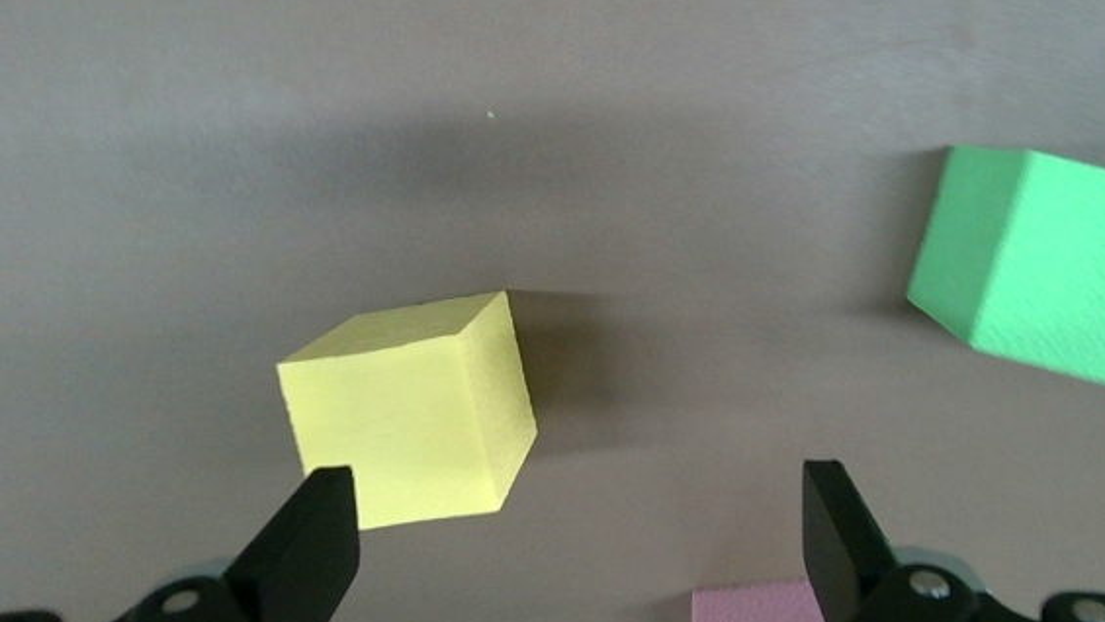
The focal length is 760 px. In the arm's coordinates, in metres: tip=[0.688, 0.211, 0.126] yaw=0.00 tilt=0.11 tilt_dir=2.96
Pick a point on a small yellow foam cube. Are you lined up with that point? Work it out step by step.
Small yellow foam cube: pixel (411, 409)
Spot straight below the gripper: (634, 324)
Gap right in the picture ≈ -0.065 m
Gap up in the picture ≈ -0.013 m
Picture right, in the arm's axes = (cos(yaw), sin(yaw)) = (cos(0.00), sin(0.00)) = (1.000, 0.000)
Picture up, in the arm's axes = (-sin(yaw), cos(yaw)) = (0.000, 1.000)
Move = gap right × picture right + gap up × picture up = -0.065 × (1.000, 0.000) + (-0.013) × (0.000, 1.000) = (-0.065, -0.013) m
New position = tip + move = (0.688, 0.211) + (-0.065, -0.013) = (0.623, 0.198) m
Distance to move = √((-0.065)² + (-0.013)²) = 0.066 m
Lined up (within 0.02 m)? 0.066 ≥ 0.02, so no
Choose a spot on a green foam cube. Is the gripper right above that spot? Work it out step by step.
Green foam cube: pixel (1066, 266)
Spot straight below the gripper: (634, 324)
Gap right in the picture ≈ 0.132 m
Gap up in the picture ≈ 0.034 m
Picture right, in the arm's axes = (cos(yaw), sin(yaw)) = (cos(0.00), sin(0.00)) = (1.000, 0.000)
Picture up, in the arm's axes = (-sin(yaw), cos(yaw)) = (0.000, 1.000)
Move = gap right × picture right + gap up × picture up = 0.132 × (1.000, 0.000) + 0.034 × (0.000, 1.000) = (0.132, 0.034) m
New position = tip + move = (0.688, 0.211) + (0.132, 0.034) = (0.820, 0.245) m
Distance to move = √(0.132² + 0.034²) = 0.136 m
Lined up (within 0.02 m)? 0.136 ≥ 0.02, so no
